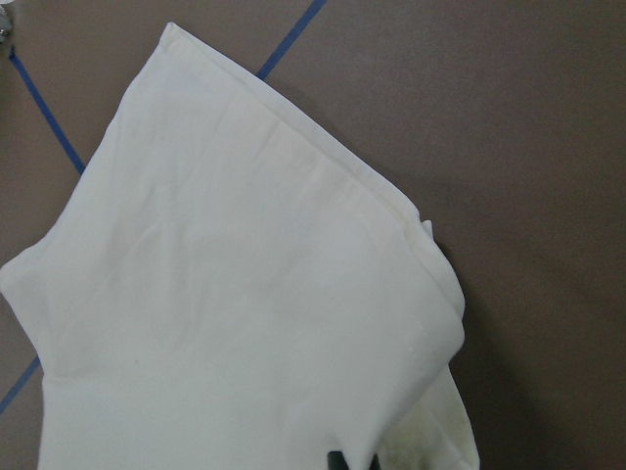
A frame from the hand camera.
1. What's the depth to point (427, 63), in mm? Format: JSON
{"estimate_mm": 299}
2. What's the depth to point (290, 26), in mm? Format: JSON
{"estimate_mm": 359}
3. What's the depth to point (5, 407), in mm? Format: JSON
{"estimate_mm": 443}
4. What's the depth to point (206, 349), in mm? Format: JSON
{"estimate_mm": 349}
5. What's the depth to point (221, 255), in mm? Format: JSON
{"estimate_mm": 346}
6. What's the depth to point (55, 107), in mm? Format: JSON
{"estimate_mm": 496}
